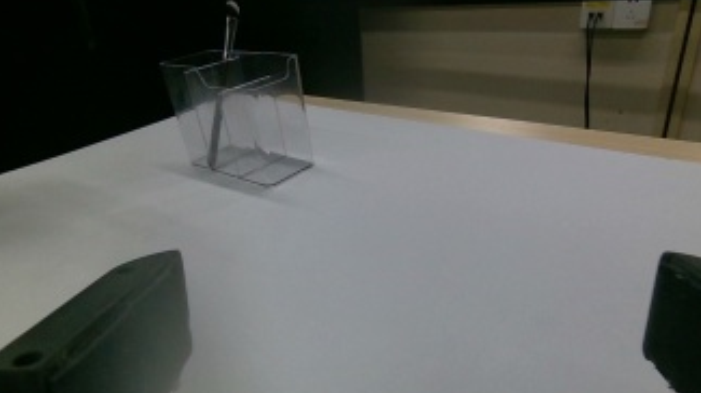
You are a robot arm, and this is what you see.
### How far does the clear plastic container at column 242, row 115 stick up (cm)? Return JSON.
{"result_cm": 9.7}

